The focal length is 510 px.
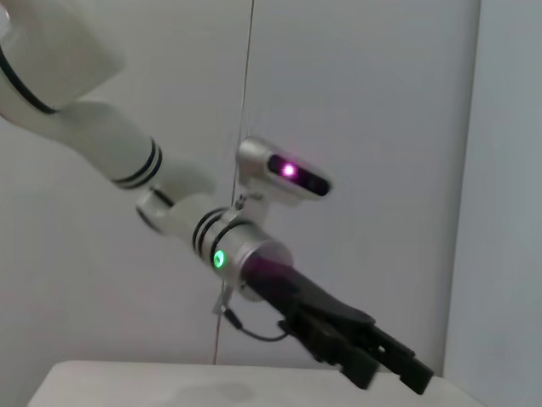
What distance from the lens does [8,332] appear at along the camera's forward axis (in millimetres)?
705

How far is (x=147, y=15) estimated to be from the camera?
2.386 ft

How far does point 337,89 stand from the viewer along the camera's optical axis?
78.4cm

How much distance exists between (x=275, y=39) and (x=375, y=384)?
1.721 ft

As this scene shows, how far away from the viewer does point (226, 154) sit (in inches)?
29.68

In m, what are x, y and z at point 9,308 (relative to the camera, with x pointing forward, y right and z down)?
(0.703, -0.351, 0.141)

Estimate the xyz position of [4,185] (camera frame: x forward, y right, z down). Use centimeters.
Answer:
(69.6, -35.4, -2.4)

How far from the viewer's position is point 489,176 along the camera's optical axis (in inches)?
30.08

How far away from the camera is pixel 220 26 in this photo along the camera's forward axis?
74.7 centimetres

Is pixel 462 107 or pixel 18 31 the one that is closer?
pixel 18 31

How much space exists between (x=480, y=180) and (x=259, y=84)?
1.193ft

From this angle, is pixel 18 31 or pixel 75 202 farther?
pixel 75 202

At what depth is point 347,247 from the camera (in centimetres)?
79.9

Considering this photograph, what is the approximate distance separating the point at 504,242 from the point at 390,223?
165 millimetres

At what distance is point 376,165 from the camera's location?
0.803 metres

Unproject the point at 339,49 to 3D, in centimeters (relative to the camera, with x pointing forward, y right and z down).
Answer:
(78.2, 10.4, -23.2)

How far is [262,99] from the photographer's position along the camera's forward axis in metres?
0.762

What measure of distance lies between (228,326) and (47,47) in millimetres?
502

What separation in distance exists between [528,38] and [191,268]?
0.567m

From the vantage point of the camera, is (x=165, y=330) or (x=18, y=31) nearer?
(x=18, y=31)

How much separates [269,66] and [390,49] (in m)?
0.193
